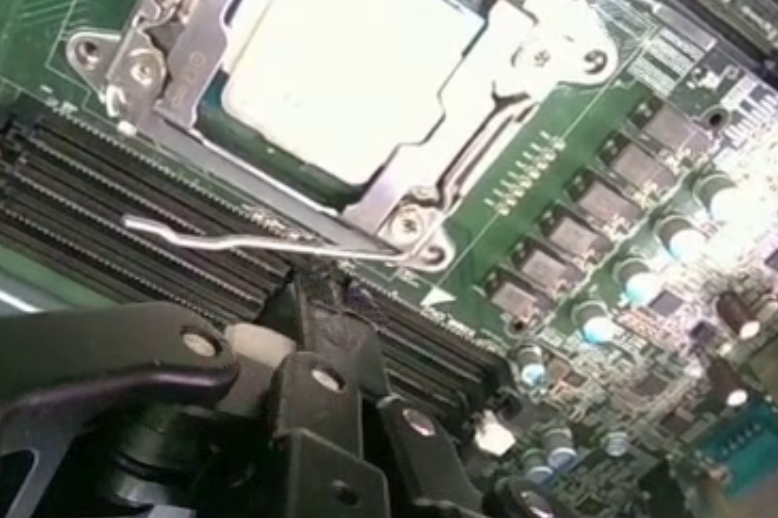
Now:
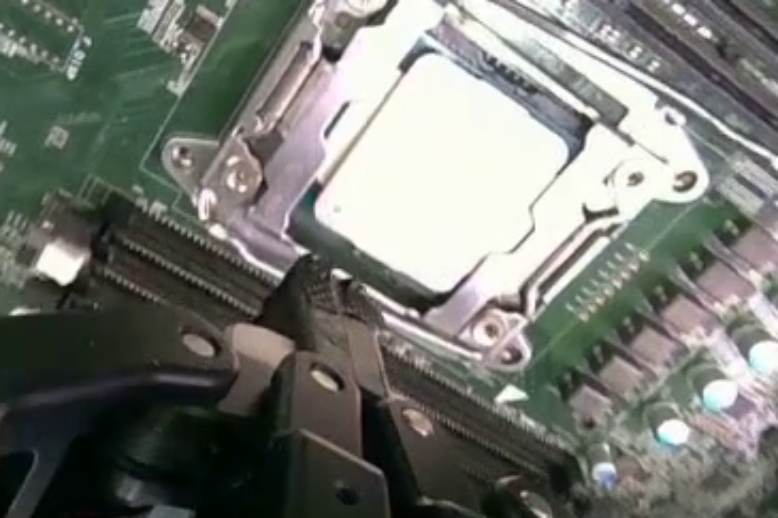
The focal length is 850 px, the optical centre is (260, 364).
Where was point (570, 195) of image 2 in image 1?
[478, 78]
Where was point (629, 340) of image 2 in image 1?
[550, 232]
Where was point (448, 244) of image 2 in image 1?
[362, 135]
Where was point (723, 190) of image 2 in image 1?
[634, 71]
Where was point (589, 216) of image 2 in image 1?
[499, 101]
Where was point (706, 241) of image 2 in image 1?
[621, 126]
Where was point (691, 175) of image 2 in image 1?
[600, 55]
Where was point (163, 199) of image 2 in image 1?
[72, 98]
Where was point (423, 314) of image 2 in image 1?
[340, 211]
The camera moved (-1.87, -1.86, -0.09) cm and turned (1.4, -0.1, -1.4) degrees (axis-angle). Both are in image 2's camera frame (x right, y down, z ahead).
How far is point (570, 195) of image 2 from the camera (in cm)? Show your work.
Match in image 1: (478, 78)
Lens distortion: small
Corrected for the turn = (478, 78) rotated by (-1.4, 0.1, 1.4) degrees = (484, 106)
Shift in y = 106 - 195 = -89 px
Pixels from centre = 106 - 364 = -258 px
Depth = (focal length · move down - pixels from centre · move ahead) / shift = (850 · (-1.86) - (-258) · (-0.09)) / (-89) = (-1581 - 23.22) / (-89) = -1604.22 / (-89) = 18.0 cm
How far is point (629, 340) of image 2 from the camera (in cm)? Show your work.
Match in image 1: (550, 232)
Lens distortion: small
Corrected for the turn = (550, 232) rotated by (-1.4, 0.1, 1.4) degrees = (554, 260)
Shift in y = 260 - 340 = -80 px
Pixels from centre = 260 - 364 = -104 px
Depth = (focal length · move down - pixels from centre · move ahead) / shift = (850 · (-1.86) - (-104) · (-0.09)) / (-80) = (-1581 - 9.36) / (-80) = -1590.36 / (-80) = 19.9 cm
